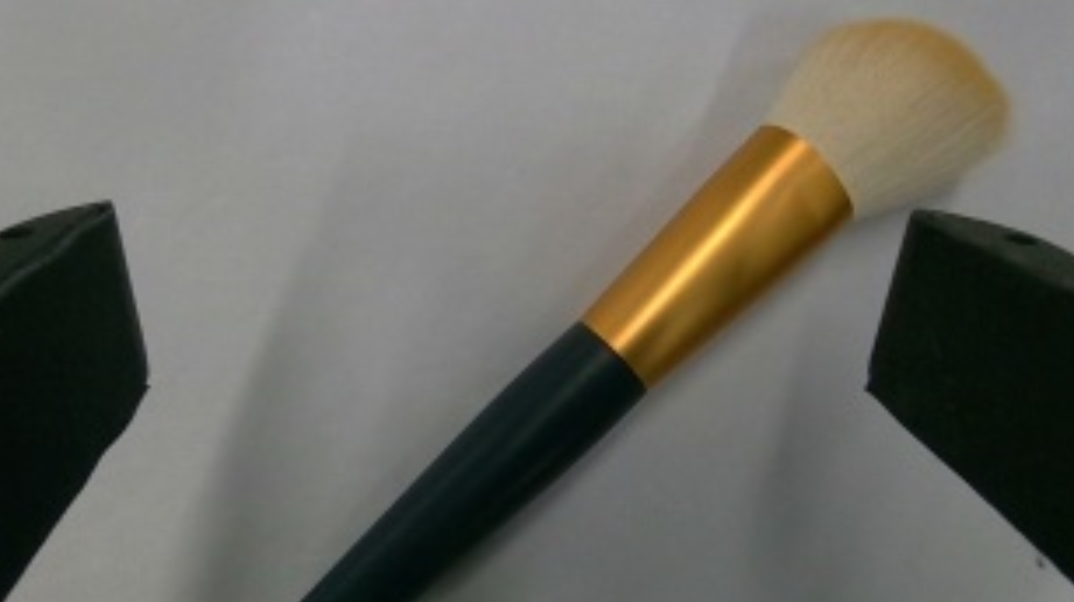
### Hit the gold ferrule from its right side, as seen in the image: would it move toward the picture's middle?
yes

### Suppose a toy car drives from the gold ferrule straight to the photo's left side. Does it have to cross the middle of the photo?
yes

